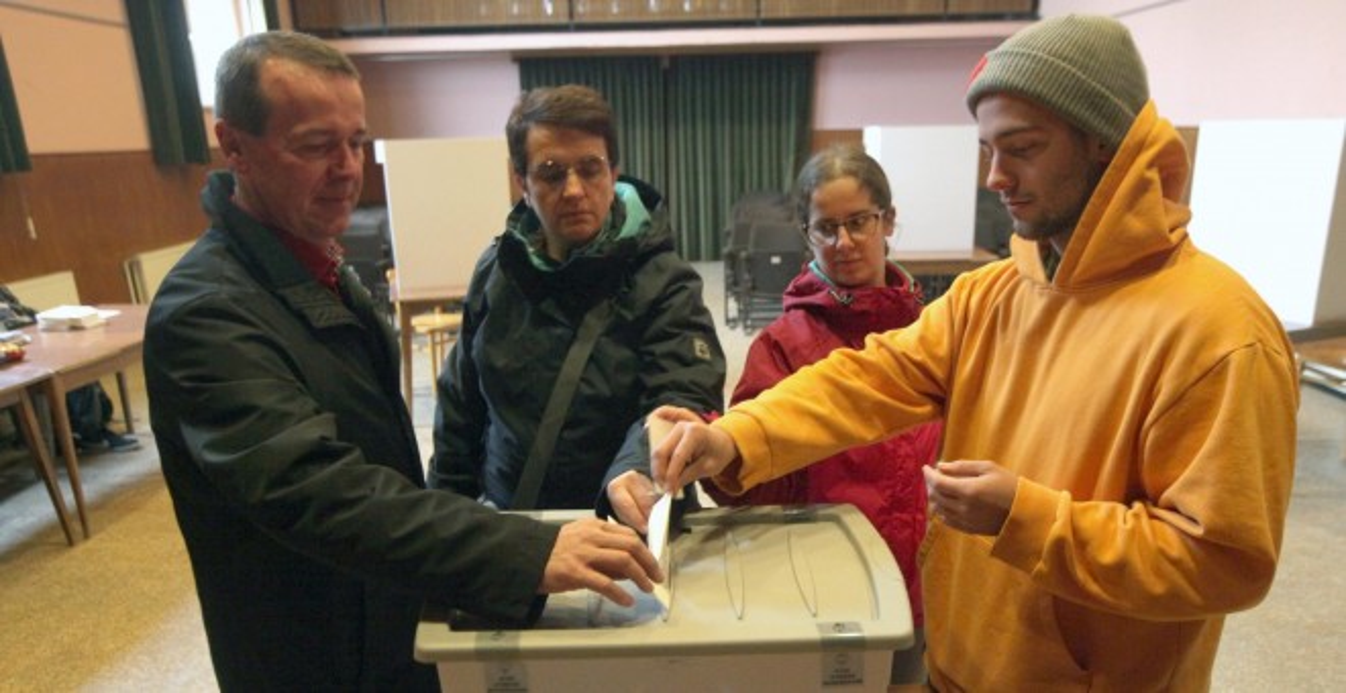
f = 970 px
Please give distance of the eyeglasses @ (x=835, y=227) from the woman with glasses @ (x=833, y=325). A rough figure will do. Write numbers in words.
seventeen centimetres
Tell me how far into the scene the jacket sleeve cuff @ (x=1028, y=524) sits, measured from the camera. A rough figure will do. Write numbers in words.
one hundred centimetres
Please give distance of the jacket sleeve cuff @ (x=1028, y=524) from the ballot paper @ (x=661, y=520). A rough figure will do. Write numbers in words.
forty-one centimetres
please estimate depth for the woman with glasses @ (x=833, y=325)
A rough figure will do. Write numbers in words.
one hundred sixty-two centimetres
What's the z-distance of the ballot box lid @ (x=718, y=594) from the camera? A rough figure will do. Write numbers in words.
one hundred seven centimetres
depth from camera for the eyeglasses @ (x=835, y=227)
A rough figure will do. Write numbers in words.
one hundred sixty-four centimetres
Which one is more in the foreground, the spot at (x=682, y=341) or the ballot paper @ (x=661, y=520)?
the ballot paper @ (x=661, y=520)
